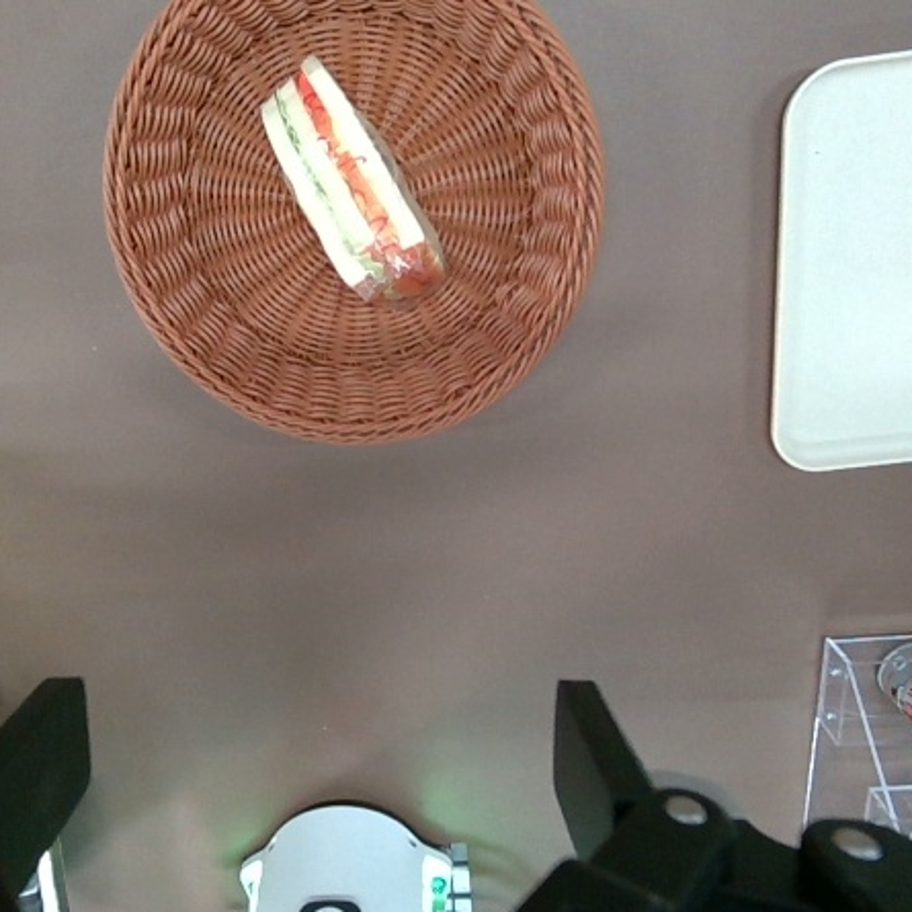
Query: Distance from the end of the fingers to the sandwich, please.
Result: Approximately 31.6 cm
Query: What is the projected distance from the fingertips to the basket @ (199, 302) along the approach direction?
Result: Approximately 37.5 cm
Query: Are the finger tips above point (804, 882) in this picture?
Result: Yes
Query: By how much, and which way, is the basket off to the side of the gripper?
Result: Left: 10.8 cm
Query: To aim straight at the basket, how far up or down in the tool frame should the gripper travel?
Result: Up: 8.0 cm
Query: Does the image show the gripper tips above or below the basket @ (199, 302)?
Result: Below
